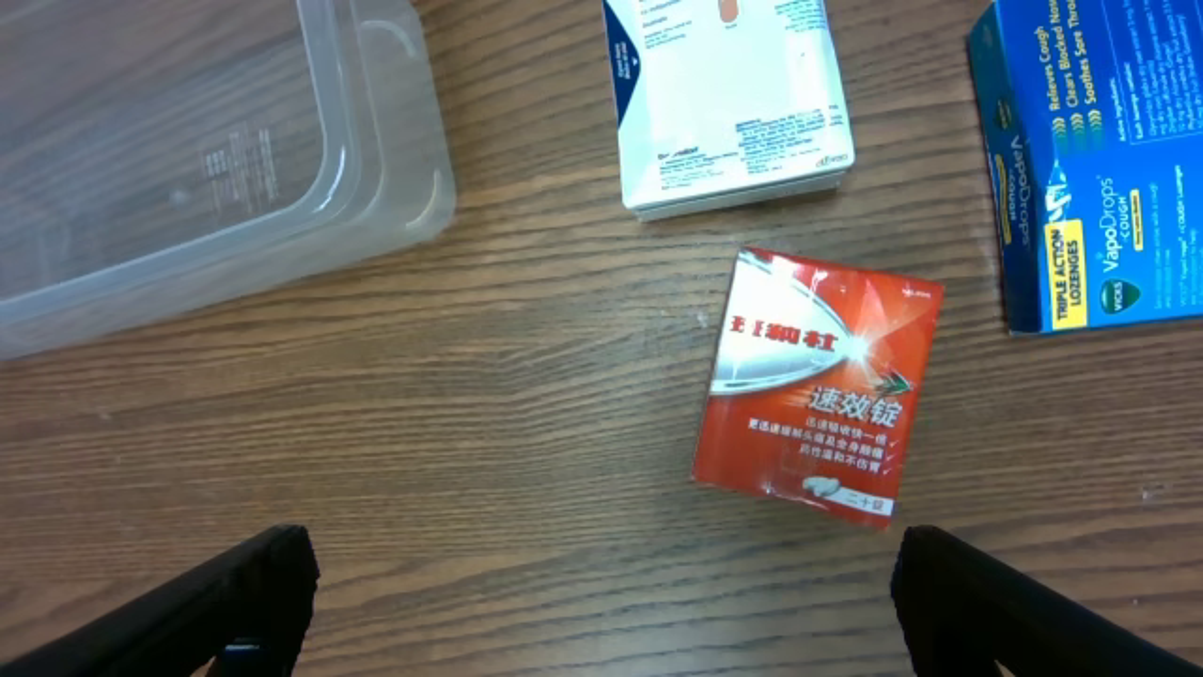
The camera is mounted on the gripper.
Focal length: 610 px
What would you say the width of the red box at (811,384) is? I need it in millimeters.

67mm.

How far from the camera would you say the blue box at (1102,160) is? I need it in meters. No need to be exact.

0.19m.

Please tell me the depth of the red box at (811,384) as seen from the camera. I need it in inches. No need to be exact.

8in.

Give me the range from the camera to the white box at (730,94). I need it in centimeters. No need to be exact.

21cm.

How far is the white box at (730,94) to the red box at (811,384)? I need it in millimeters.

104mm.

